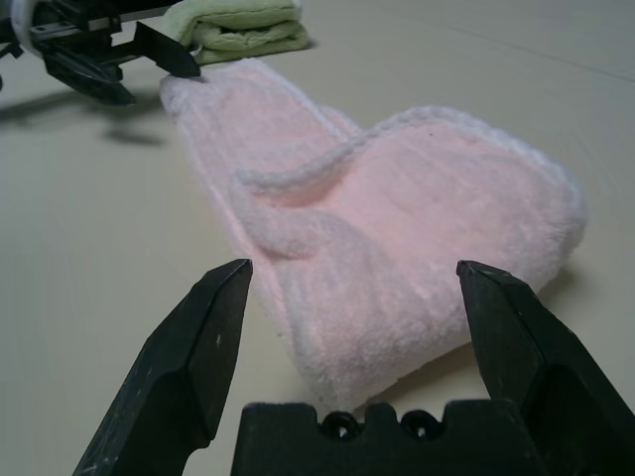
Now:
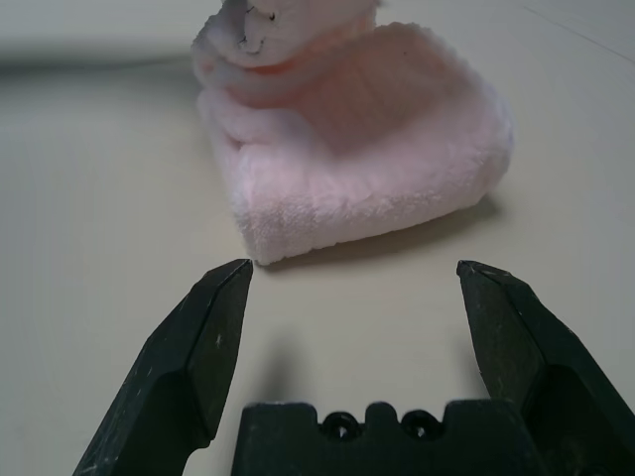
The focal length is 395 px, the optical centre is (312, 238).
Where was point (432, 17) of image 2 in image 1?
[359, 49]
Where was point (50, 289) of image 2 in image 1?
[48, 343]
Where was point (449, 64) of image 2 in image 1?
moved
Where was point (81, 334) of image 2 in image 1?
[80, 375]
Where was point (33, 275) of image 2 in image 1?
[31, 335]
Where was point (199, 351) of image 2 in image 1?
on the gripper
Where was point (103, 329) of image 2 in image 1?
[99, 367]
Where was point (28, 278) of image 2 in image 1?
[27, 338]
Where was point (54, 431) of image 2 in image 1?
[66, 458]
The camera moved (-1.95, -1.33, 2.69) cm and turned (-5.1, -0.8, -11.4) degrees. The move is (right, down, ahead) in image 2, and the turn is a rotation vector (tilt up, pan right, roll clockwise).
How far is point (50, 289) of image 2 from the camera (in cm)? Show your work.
In image 1: (48, 343)
Lens distortion: small
Corrected for the turn = (48, 343) rotated by (5.1, 0.8, 11.4) degrees = (48, 254)
Disparity in y = 254 - 289 = -35 px
Pixels from centre = 254 - 238 = 16 px
Depth = (focal length * move down - pixels from centre * move ahead) / disparity = (395 * (-1.33) - 16 * 2.69) / (-35) = (-525.35 - 43.04) / (-35) = -568.39 / (-35) = 16.2 cm
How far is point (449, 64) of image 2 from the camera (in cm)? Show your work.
In image 1: it moved, so can't triangulate
Estimated depth ≈ 19.2 cm
